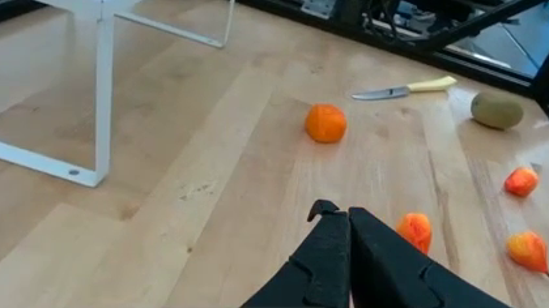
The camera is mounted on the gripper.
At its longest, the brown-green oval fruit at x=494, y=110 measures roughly 7.0 centimetres.
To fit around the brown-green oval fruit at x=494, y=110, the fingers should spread 4.3 centimetres.
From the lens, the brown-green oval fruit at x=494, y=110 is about 56.2 centimetres away.
